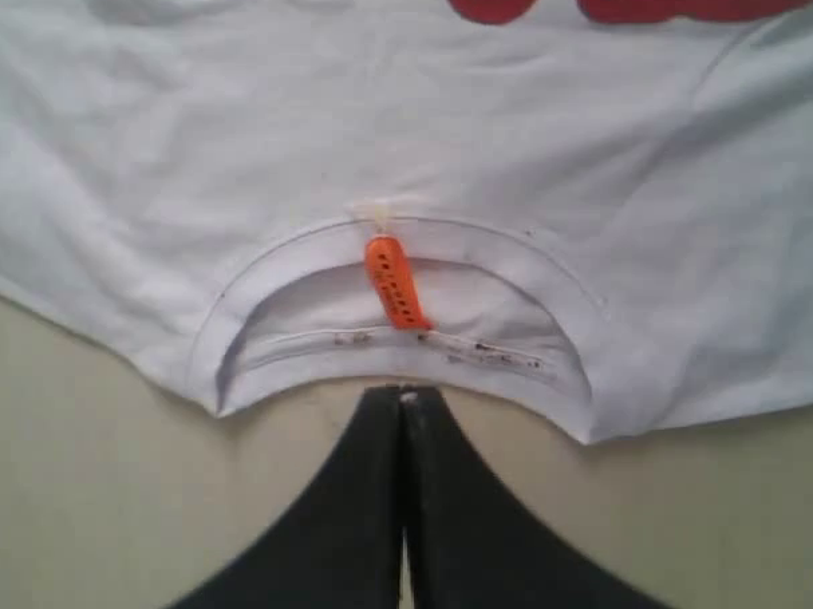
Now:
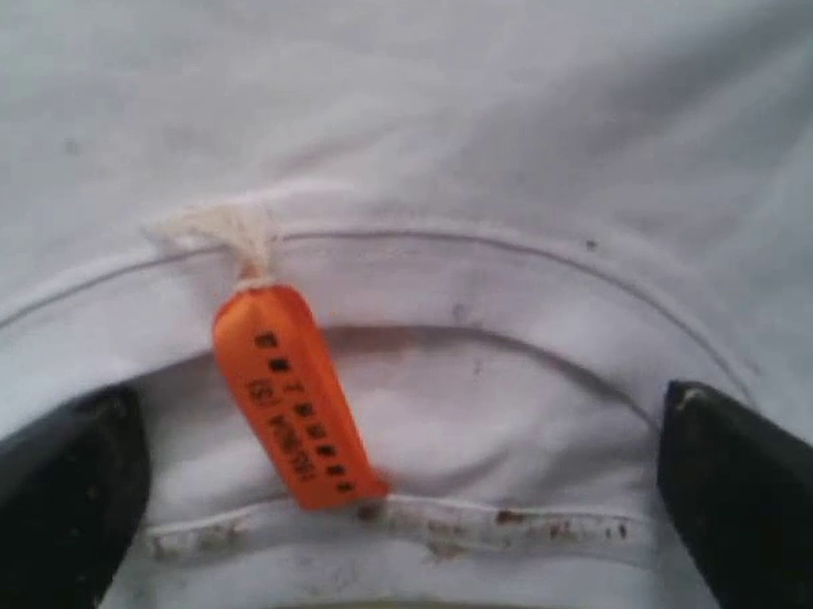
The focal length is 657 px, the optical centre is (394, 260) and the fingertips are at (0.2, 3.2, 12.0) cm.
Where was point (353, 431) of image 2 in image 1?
[415, 299]
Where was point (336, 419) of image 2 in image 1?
[408, 292]
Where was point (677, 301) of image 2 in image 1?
[566, 263]
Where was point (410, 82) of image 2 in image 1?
[456, 156]
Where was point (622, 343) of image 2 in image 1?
[538, 279]
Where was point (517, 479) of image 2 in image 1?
[486, 331]
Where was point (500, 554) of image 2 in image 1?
[477, 365]
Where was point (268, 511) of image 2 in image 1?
[381, 330]
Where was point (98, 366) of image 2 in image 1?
[321, 261]
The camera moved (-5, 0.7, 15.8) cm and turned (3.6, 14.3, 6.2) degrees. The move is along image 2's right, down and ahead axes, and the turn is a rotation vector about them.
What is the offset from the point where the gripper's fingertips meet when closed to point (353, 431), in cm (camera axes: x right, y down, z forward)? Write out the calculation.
In image 1: (415, 299)
Lens distortion: small
Without the rotation = (415, 299) rotated by (-3.6, -14.3, -6.2) degrees = (255, 349)
Parallax in x = 255 - 353 = -98 px
Pixels from centre = 255 - 394 = -139 px
Depth = (focal length × move right - pixels from centre × move ahead) / parallax = (657 × (-5) - (-139) × 15.8) / (-98) = (-3285 - (-2196.2)) / (-98) = -1088.8 / (-98) = 11.1 cm
Right of the camera = (x - centre x) × depth / focal length = (353 - 394) × 11.1 / 657 = -0.7 cm
Down from the camera = (y - centre y) × depth / focal length = (431 - 260) × 11.1 / 657 = 2.9 cm
From the fingertips = (right, down, depth) - fingertips = (-0.7, 2.9, 11.1) - (0.2, 3.2, 12.0) = (-0.9, -0.3, -0.9) cm
Between the fingers? yes
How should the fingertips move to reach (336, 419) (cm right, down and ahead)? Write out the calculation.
In image 1: (408, 292)
Lens distortion: small
Without the rotation = (408, 292) rotated by (-3.6, -14.3, -6.2) degrees = (247, 342)
Parallax in x = 247 - 336 = -89 px
Pixels from centre = 247 - 394 = -147 px
Depth = (focal length × move right - pixels from centre × move ahead) / parallax = (657 × (-5) - (-147) × 15.8) / (-89) = (-3285 - (-2322.6)) / (-89) = -962.4 / (-89) = 10.8 cm
Right of the camera = (x - centre x) × depth / focal length = (336 - 394) × 10.8 / 657 = -1.0 cm
Down from the camera = (y - centre y) × depth / focal length = (419 - 260) × 10.8 / 657 = 2.6 cm
From the fingertips = (right, down, depth) - fingertips = (-1.0, 2.6, 10.8) - (0.2, 3.2, 12.0) = (-1.2, -0.6, -1.2) cm
Between the fingers? yes
